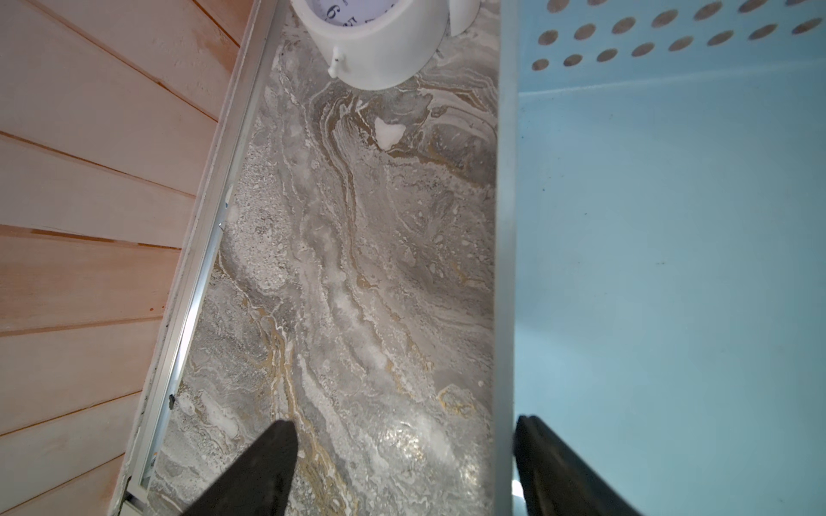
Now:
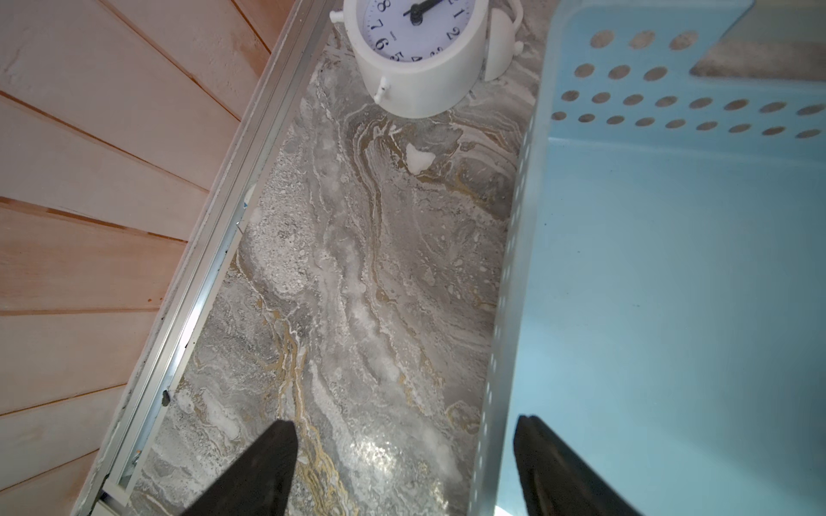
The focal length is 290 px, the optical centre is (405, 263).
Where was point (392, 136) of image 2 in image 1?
[359, 112]
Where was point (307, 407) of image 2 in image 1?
[299, 401]
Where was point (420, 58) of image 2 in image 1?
[372, 19]
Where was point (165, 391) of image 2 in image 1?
[171, 395]
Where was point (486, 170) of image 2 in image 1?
[461, 135]
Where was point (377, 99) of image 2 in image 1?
[332, 73]
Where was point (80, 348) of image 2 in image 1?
[89, 360]
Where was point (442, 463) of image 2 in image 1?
[438, 450]
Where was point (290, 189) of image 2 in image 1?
[263, 183]
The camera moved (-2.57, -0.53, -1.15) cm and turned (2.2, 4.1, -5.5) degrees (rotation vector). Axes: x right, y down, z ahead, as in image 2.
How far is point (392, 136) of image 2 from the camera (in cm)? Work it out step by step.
Same point in image 1: (359, 112)
Lens distortion: small, but non-square pixels can throw off triangulation
Estimated depth ≈ 20.2 cm
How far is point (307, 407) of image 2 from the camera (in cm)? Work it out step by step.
Same point in image 1: (299, 401)
Lens distortion: small, but non-square pixels can throw off triangulation
Estimated depth ≈ 19.5 cm
